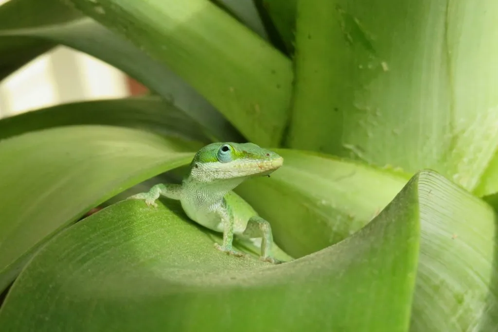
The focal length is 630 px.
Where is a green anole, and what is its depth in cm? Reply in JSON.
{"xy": [220, 196], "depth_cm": 12.8}
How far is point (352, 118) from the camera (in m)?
0.103
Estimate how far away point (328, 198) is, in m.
0.101
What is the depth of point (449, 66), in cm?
9.9
